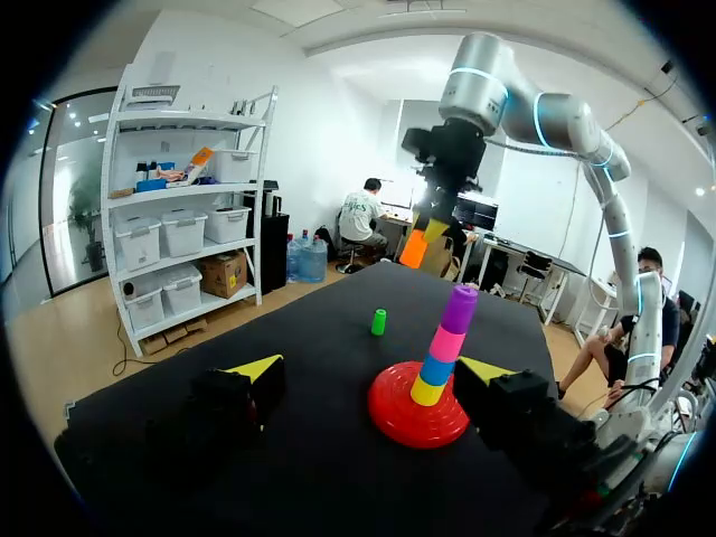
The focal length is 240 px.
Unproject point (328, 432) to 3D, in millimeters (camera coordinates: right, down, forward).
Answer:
(-56, 217, 267)

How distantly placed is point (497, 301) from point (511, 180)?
2534 millimetres

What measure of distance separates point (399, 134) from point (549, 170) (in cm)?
221.2

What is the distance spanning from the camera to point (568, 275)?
2178 mm

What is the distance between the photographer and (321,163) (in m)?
2.469

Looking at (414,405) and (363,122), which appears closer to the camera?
(414,405)

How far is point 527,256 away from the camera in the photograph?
1984 millimetres

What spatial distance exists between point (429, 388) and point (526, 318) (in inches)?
25.14

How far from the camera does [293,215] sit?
237.6 centimetres

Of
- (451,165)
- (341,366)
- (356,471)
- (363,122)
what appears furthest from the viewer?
(363,122)

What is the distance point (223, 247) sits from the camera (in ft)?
4.252

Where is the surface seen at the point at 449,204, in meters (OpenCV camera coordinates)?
(0.111, -0.096, 0.303)

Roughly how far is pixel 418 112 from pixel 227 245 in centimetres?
314.6

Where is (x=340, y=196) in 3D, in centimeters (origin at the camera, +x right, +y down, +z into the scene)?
(-36.9, -100.9, 295.3)

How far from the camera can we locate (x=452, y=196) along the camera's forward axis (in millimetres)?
299

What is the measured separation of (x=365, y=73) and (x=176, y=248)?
284.0 cm

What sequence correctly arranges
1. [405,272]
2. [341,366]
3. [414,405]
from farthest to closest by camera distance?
[405,272]
[341,366]
[414,405]

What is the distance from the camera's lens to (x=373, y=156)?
3278 millimetres

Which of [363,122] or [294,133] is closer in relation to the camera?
[294,133]

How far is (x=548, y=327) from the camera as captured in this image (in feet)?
6.737

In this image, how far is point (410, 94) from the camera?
2653 millimetres

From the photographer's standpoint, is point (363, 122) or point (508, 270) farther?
point (363, 122)

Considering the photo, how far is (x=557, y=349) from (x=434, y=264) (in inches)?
60.08
